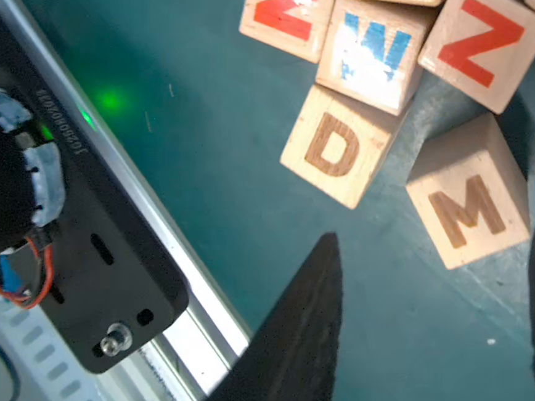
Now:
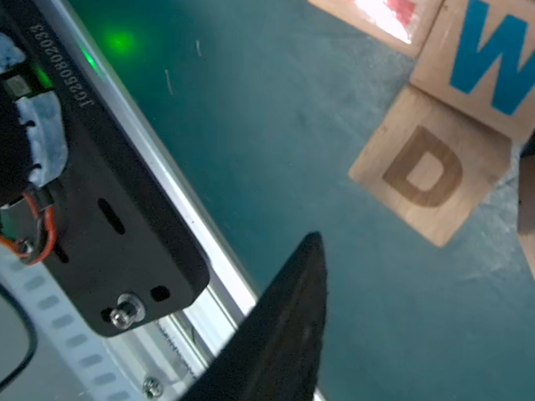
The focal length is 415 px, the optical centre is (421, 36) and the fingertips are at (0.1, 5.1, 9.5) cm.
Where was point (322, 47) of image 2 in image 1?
[266, 75]
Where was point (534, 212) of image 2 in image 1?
[419, 169]
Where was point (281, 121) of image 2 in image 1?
[240, 142]
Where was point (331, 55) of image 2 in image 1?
[274, 81]
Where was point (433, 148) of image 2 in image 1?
[336, 128]
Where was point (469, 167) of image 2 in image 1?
[363, 138]
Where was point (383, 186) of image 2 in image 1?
[306, 166]
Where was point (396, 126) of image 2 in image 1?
[309, 116]
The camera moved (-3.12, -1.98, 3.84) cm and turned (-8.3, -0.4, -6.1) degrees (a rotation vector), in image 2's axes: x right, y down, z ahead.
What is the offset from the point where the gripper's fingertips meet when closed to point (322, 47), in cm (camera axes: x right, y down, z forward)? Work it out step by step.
In image 1: (266, 75)
Lens distortion: small
Corrected for the turn = (266, 75) rotated by (8.3, 0.4, 6.1) degrees = (269, -2)
Parallax in x = 269 − 322 = -53 px
Pixels from centre = 269 − 421 = -152 px
Depth = (focal length × move right − pixels from centre × move ahead) ÷ parallax = (415 × (-3.12) − (-152) × 3.84) ÷ (-53) = (-1294.8 − (-583.68)) ÷ (-53) = -711.12 ÷ (-53) = 13.4 cm
Right of the camera = (x − centre x) × depth ÷ focal length = (322 − 421) × 13.4 ÷ 415 = -3.2 cm
Down from the camera = (y − centre y) × depth ÷ focal length = (47 − 36) × 13.4 ÷ 415 = 0.4 cm
From the fingertips = (right, down, depth) − fingertips = (-3.2, 0.4, 13.4) − (0.1, 5.1, 9.5) = (-3.3, -4.7, 3.9) cm
Between the fingers? no
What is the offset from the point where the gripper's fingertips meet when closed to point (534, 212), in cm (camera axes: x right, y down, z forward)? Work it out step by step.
In image 1: (419, 169)
Lens distortion: small
Corrected for the turn = (419, 169) rotated by (8.3, 0.4, 6.1) degrees = (411, 105)
Parallax in x = 411 − 534 = -123 px
Pixels from centre = 411 − 421 = -10 px
Depth = (focal length × move right − pixels from centre × move ahead) ÷ parallax = (415 × (-3.12) − (-10) × 3.84) ÷ (-123) = (-1294.8 − (-38.4)) ÷ (-123) = -1256.4 ÷ (-123) = 10.2 cm
Right of the camera ≈ 2.8 cm
Down from the camera ≈ 4.0 cm
From the fingertips = (right, down, depth) − fingertips = (2.8, 4.0, 10.2) − (0.1, 5.1, 9.5) = (2.7, -1.1, 0.7) cm
Between the fingers? maybe
